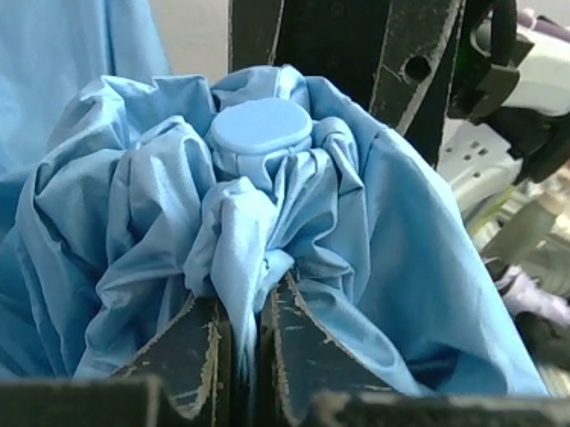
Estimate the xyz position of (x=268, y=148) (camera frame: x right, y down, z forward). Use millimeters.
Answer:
(-4, -14, 127)

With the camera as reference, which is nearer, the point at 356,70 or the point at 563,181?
the point at 356,70

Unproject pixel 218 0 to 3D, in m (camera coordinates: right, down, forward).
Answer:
(-0.080, -0.254, 0.700)

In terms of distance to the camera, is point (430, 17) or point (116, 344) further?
point (430, 17)

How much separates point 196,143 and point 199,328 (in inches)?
1.79

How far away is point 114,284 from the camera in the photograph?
0.417 ft

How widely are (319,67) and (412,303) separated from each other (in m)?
0.089

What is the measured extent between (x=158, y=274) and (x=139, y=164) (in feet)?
0.077

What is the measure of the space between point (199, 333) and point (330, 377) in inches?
1.03

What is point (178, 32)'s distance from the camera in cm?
71.9

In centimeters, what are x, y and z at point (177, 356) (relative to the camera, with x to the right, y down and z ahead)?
(-1.6, 2.1, 8.8)

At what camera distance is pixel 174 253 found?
4.78 inches

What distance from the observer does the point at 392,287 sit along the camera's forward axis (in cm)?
15.7

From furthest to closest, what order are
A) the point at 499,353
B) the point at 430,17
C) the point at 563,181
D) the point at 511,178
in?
the point at 563,181 > the point at 511,178 > the point at 430,17 > the point at 499,353

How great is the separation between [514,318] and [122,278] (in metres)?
0.924

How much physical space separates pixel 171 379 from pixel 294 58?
0.148m

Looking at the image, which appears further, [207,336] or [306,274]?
[306,274]

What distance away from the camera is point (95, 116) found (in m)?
0.144

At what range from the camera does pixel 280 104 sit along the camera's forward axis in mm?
141

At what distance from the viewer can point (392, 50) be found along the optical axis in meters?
0.188

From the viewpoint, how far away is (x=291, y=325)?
0.102 meters

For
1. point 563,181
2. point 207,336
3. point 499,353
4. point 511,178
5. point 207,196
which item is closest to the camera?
point 207,336

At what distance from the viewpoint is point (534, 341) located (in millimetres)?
890
